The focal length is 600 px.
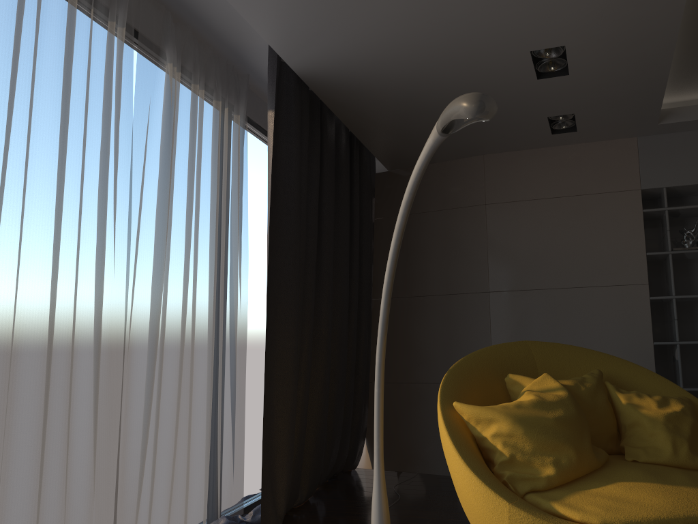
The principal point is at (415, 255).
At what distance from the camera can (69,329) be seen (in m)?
2.29

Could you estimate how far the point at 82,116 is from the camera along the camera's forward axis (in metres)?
2.41

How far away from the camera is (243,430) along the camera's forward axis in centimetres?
357

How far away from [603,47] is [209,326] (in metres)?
2.55

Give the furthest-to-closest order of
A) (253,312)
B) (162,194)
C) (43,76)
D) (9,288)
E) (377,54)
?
1. (253,312)
2. (377,54)
3. (162,194)
4. (43,76)
5. (9,288)

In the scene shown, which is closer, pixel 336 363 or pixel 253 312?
pixel 253 312

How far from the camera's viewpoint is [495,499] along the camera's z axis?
2163mm

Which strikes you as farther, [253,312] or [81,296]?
[253,312]

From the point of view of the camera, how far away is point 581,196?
454 centimetres

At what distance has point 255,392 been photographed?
12.8 feet

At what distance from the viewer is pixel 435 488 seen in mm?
4220

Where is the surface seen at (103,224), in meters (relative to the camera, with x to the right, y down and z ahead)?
(-1.27, -0.13, 2.45)

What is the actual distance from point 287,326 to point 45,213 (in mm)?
1423

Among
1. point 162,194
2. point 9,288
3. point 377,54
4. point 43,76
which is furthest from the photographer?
point 377,54

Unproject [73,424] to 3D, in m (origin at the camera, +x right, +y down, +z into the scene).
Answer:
(-1.32, 0.65, 2.33)

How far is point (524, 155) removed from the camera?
4.71 metres

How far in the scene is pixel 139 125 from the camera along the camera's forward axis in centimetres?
277

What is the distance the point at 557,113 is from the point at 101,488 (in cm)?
331

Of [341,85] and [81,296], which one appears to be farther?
[341,85]

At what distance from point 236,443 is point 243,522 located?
43cm

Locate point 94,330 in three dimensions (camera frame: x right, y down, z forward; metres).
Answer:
(-1.28, 0.30, 2.39)

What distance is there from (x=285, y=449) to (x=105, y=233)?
1.48 metres

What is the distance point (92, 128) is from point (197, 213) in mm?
786
